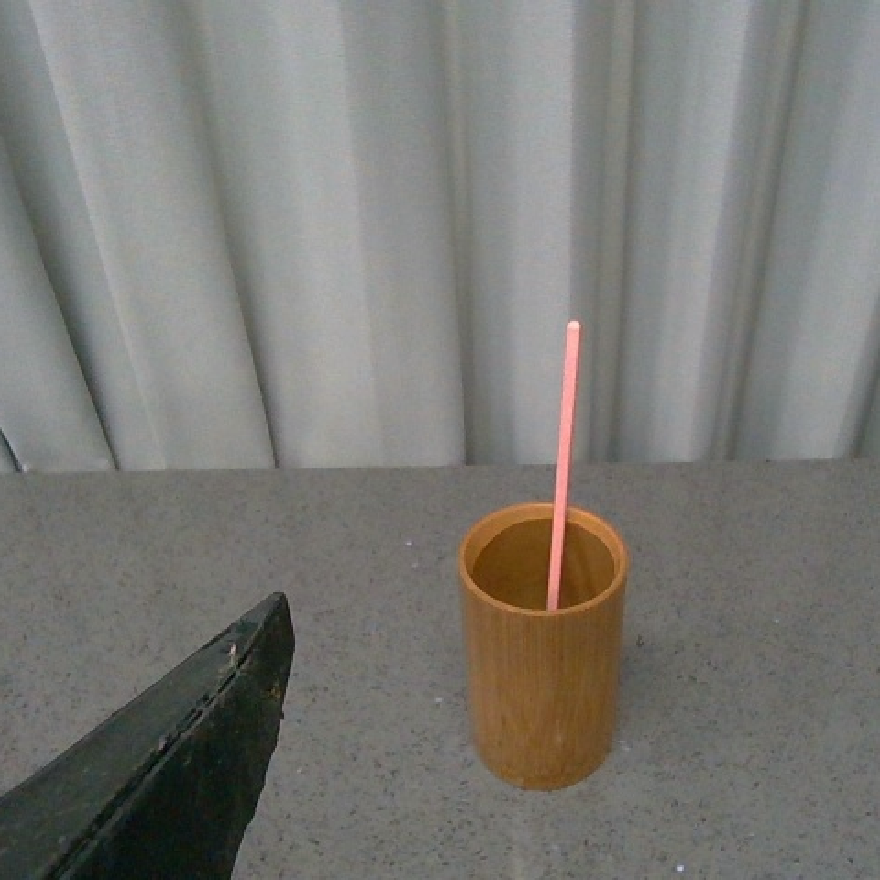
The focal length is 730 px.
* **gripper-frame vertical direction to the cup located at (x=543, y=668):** down
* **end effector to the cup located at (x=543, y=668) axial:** 15.8 centimeters
